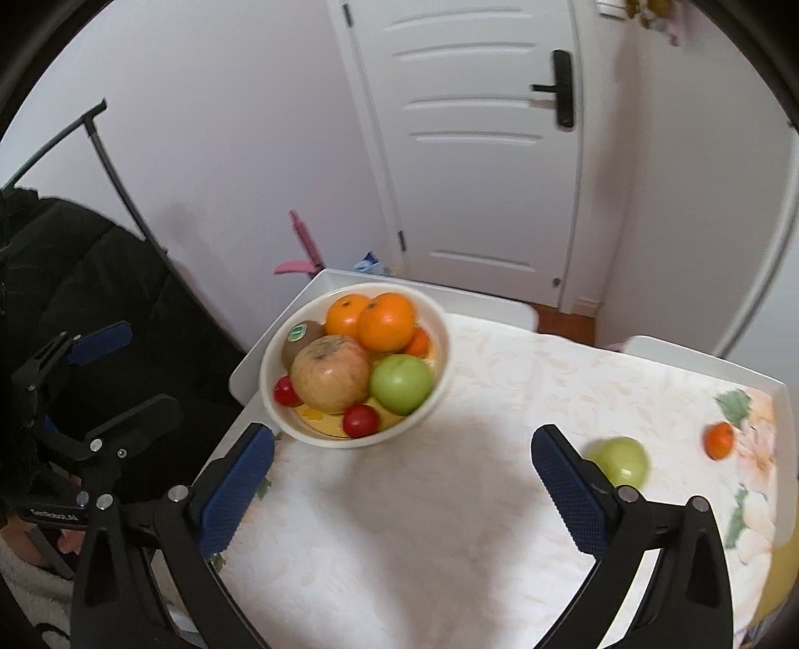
**The small orange fruit at (387, 323): how wide? Roughly is fine. Tell me briefly.**
About 49 mm, judging by the image.

**how wide the apple at (400, 382) is? Roughly is fine. Tell me briefly.**
Around 47 mm, I'd say.

